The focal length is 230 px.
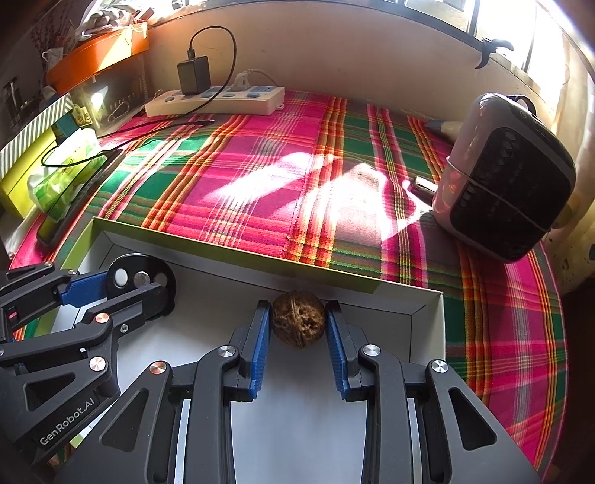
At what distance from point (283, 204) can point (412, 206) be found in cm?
11.7

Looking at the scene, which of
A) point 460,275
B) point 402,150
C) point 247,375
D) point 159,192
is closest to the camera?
point 247,375

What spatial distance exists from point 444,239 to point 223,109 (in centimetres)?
33.1

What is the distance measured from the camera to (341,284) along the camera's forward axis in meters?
0.12

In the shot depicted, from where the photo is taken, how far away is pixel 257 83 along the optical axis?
0.33 meters

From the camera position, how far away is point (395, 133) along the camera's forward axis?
0.920 ft

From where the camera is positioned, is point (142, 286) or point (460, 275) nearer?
point (142, 286)

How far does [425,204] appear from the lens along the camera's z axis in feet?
0.63

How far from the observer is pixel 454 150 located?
0.443 feet

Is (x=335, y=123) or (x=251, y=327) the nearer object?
(x=251, y=327)

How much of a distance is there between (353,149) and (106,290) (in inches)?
10.52

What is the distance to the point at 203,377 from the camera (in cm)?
6.4

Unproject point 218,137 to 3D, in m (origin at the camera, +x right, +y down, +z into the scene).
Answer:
(-0.093, -0.136, 0.241)

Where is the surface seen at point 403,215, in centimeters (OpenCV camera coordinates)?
(9.5, -3.1, 18.5)

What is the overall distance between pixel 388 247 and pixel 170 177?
213 mm

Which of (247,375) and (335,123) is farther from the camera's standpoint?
(335,123)

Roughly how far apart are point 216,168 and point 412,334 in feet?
0.71

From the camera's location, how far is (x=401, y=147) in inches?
10.17

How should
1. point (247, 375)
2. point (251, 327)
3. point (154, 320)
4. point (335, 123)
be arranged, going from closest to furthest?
point (247, 375) → point (251, 327) → point (154, 320) → point (335, 123)

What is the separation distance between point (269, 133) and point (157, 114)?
9.82 inches

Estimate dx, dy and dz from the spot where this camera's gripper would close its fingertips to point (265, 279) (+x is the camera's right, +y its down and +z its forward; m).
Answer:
(-0.018, -0.020, 0.001)

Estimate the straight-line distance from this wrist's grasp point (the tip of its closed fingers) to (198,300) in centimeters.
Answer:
6.2

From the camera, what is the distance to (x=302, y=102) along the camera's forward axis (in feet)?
1.05

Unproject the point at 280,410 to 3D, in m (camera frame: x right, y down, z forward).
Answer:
(-0.008, 0.085, 0.100)

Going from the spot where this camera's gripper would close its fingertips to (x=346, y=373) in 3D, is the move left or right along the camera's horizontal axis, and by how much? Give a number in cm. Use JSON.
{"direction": "right", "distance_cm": 1.7}

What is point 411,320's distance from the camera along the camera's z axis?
12.8 cm

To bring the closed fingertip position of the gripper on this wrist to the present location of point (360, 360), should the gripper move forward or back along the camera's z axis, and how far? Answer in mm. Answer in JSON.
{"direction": "back", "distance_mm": 53}
